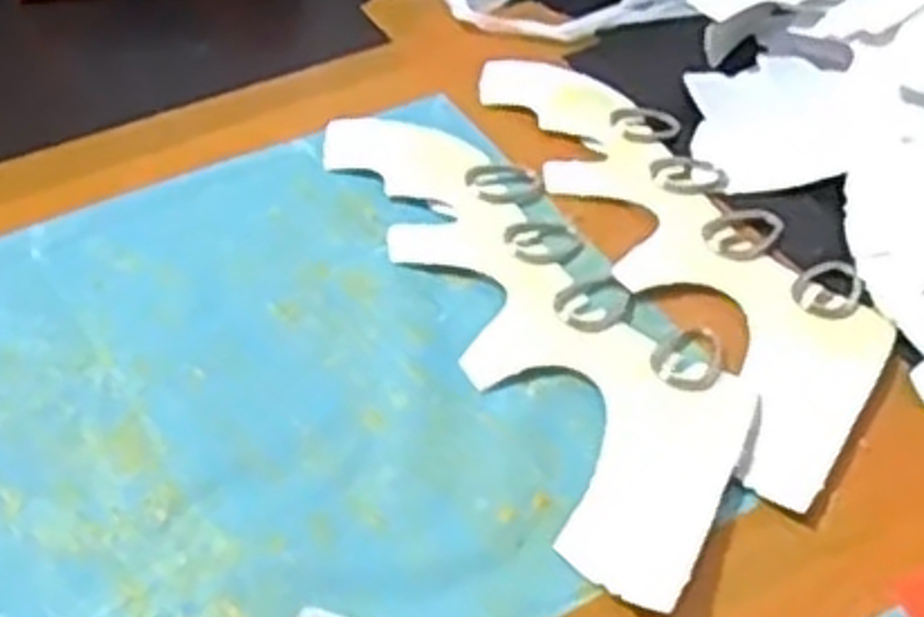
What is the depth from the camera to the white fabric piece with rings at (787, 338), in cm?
46.5
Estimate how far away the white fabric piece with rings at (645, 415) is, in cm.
44.2
